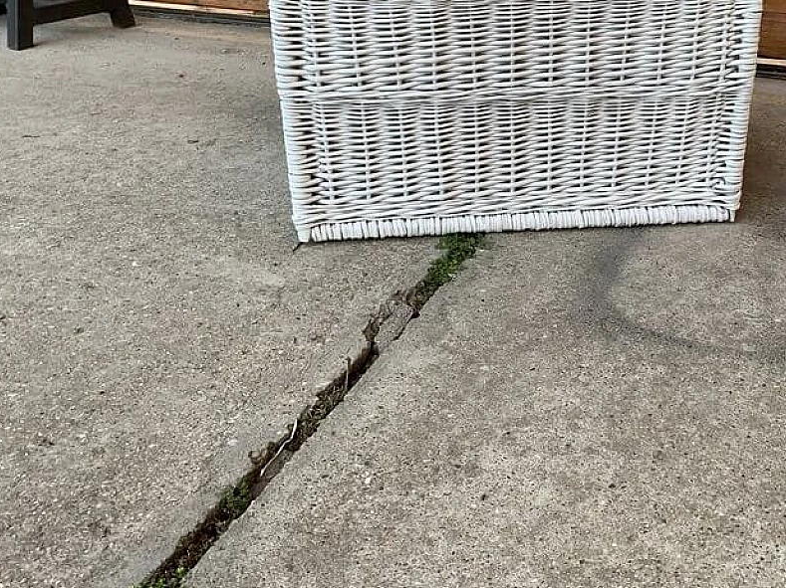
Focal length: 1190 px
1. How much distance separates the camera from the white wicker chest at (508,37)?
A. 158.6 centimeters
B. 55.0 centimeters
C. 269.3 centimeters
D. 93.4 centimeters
A
